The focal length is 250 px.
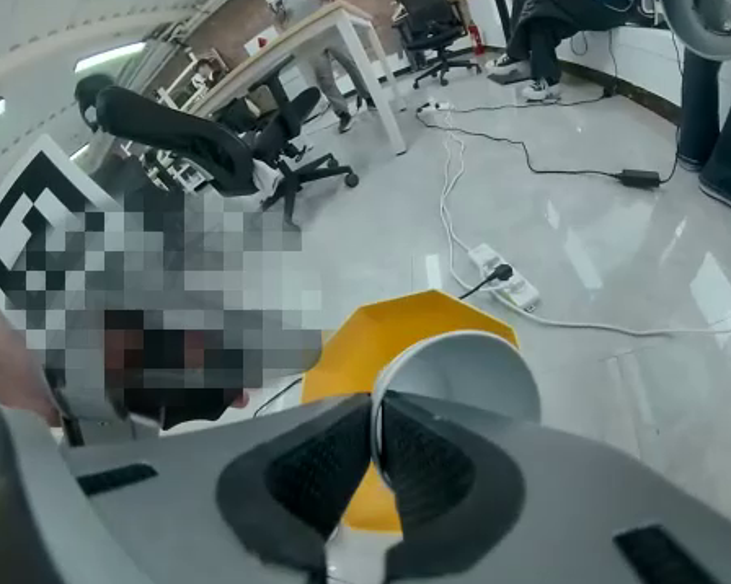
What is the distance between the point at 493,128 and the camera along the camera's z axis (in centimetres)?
94.3

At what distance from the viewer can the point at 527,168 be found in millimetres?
697

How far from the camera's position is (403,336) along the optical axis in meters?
0.316

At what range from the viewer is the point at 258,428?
0.253ft

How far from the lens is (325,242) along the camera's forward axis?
3.156 ft

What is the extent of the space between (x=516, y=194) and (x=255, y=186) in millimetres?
1004

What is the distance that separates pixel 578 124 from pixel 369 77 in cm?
96.0

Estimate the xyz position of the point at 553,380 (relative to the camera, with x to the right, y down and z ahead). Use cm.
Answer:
(34.2, 16.9, 37.0)

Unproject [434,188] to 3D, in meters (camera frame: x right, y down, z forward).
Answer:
(0.260, -0.390, 0.853)

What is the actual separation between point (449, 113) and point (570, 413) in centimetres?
161.0

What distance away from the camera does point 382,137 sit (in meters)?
1.423

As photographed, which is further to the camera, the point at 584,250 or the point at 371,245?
the point at 371,245

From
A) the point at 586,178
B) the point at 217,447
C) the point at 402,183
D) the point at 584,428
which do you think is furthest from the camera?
the point at 402,183

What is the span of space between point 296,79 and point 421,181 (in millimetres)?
3239

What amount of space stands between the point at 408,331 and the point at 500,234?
48.2cm

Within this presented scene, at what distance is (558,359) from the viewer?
383 millimetres

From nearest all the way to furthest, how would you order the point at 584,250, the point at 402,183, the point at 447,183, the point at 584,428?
the point at 584,428, the point at 584,250, the point at 447,183, the point at 402,183

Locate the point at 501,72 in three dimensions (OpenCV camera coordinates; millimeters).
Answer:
(810, -1313, 1021)

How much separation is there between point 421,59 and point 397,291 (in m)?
3.816

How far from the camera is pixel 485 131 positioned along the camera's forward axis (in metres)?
0.953

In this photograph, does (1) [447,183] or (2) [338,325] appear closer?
(2) [338,325]

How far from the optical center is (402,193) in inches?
36.53
